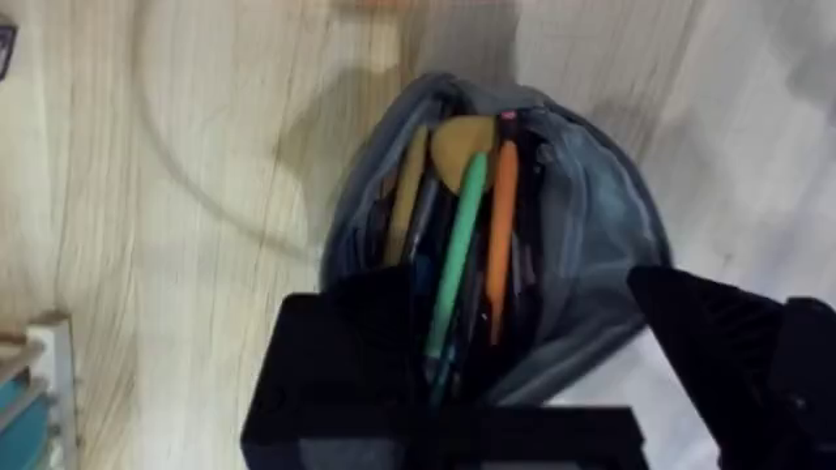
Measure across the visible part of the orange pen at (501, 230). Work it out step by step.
Actual span ≈ 10.7 cm
Opposite edges: (493, 344), (508, 139)
Span in the image = √((508 − 493)² + (344 − 139)²) = 206 px
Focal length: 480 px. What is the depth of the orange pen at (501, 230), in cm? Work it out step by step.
Depth = focal length × actual span ÷ span in the image = 480 × 10.7 ÷ 206 = 24.9 cm
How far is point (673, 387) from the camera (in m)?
0.33
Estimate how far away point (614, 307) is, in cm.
21.0
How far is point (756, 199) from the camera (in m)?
0.28
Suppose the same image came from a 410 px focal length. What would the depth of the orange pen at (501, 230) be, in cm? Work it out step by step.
Depth = focal length × actual span ÷ span in the image = 410 × 10.7 ÷ 206 = 21.3 cm
